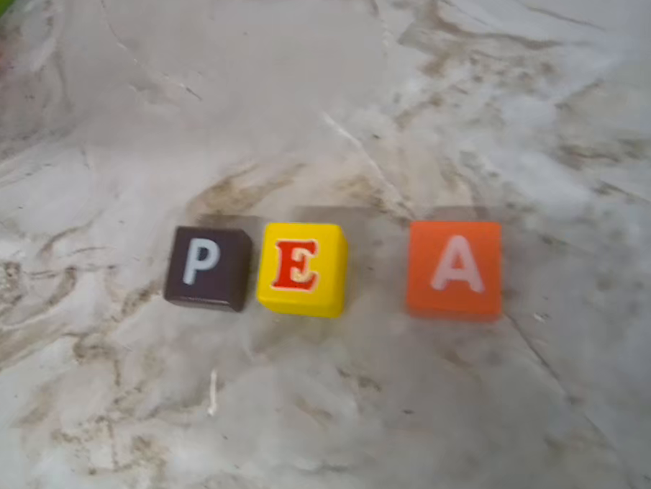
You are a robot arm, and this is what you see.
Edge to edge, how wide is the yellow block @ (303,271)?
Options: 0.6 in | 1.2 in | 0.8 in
1.2 in

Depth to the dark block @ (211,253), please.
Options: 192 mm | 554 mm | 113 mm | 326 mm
192 mm

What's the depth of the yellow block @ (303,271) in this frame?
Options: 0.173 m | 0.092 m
0.173 m

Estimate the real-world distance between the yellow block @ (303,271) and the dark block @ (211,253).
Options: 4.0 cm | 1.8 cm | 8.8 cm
4.0 cm

